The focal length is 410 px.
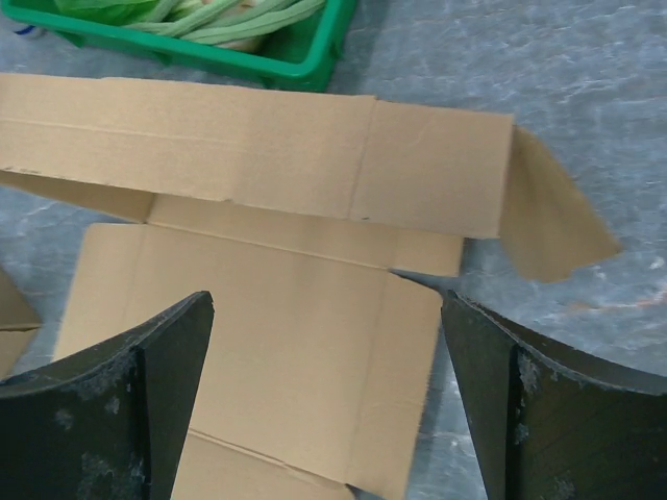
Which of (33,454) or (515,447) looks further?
(515,447)

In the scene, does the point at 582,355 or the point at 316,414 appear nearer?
the point at 582,355

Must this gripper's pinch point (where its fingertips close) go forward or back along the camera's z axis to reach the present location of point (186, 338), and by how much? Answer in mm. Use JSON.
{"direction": "back", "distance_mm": 26}

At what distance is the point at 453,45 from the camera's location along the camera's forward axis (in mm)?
361

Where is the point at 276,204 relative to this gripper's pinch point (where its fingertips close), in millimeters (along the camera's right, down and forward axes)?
(-21, -38, 27)

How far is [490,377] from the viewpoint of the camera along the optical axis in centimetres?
10.7

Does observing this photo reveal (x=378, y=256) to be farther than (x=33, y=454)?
Yes

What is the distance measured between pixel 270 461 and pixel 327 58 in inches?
14.04

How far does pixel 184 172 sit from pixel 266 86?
23.7cm

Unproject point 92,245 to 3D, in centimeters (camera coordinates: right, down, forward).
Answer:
(-25.2, -0.6, 42.6)

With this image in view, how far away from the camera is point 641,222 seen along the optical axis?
0.31m

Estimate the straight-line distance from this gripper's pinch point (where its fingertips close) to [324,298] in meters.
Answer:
0.21

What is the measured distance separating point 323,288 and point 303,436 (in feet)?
0.42

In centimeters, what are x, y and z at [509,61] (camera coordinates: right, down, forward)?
(15.2, -16.2, 34.7)

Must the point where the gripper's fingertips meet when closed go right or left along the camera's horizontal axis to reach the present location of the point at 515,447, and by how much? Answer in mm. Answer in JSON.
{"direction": "right", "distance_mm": 44}

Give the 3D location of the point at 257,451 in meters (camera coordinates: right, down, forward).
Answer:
(-0.065, 0.177, 0.357)

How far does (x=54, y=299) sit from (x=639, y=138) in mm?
569

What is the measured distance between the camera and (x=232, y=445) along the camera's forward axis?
36.4 cm

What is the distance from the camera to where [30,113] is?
0.22 m

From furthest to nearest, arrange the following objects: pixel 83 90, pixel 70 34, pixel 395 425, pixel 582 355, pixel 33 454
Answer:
1. pixel 70 34
2. pixel 395 425
3. pixel 83 90
4. pixel 582 355
5. pixel 33 454

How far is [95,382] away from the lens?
0.250 feet

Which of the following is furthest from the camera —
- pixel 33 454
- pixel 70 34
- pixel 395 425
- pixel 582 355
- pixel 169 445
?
pixel 70 34

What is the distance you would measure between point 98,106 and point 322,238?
20.4 cm

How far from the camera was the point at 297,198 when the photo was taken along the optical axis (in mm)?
177

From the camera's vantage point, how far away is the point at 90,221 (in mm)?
436

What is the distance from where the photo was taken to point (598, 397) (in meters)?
0.06

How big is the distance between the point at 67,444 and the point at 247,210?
1.089ft
